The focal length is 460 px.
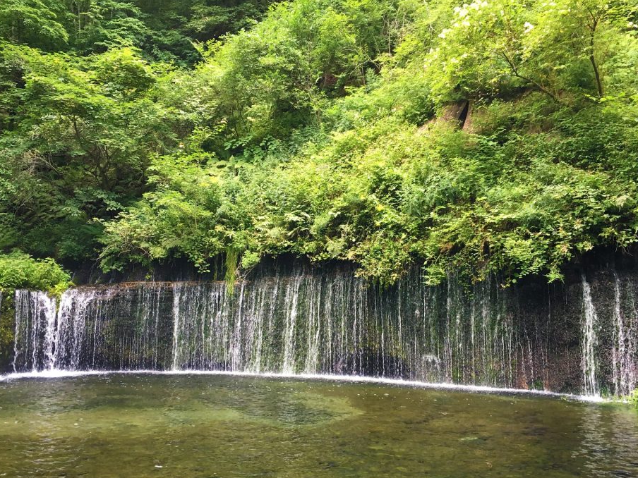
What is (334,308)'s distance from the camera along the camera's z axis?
479 inches

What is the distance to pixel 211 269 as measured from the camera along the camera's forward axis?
14309 mm

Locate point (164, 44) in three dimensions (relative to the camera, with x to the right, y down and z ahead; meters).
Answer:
(-9.31, -11.68, 27.98)

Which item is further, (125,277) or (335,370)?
(125,277)

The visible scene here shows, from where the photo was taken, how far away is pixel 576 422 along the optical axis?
666cm

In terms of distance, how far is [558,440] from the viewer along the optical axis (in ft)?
19.0

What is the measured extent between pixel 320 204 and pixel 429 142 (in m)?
3.68

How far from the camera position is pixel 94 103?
630 inches

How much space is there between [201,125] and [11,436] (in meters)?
15.6

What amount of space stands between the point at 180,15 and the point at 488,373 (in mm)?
29187

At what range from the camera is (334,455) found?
209 inches

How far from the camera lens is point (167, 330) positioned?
13.9 meters

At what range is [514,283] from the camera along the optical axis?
386 inches

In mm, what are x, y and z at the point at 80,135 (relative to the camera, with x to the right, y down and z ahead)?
(-8666, -3780, 16902)

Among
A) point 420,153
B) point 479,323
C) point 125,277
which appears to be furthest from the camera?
point 125,277

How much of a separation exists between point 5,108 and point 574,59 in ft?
67.8

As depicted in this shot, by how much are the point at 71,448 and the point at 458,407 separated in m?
5.76

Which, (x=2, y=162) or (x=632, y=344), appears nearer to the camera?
(x=632, y=344)

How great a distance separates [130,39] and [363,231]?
1830 centimetres

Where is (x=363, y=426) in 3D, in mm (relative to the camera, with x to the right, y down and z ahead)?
(630, 2685, 6520)

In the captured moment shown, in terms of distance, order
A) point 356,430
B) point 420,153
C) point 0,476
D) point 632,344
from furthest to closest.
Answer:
point 420,153 > point 632,344 > point 356,430 > point 0,476

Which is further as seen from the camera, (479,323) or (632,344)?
(479,323)

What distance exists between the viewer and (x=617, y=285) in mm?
8979
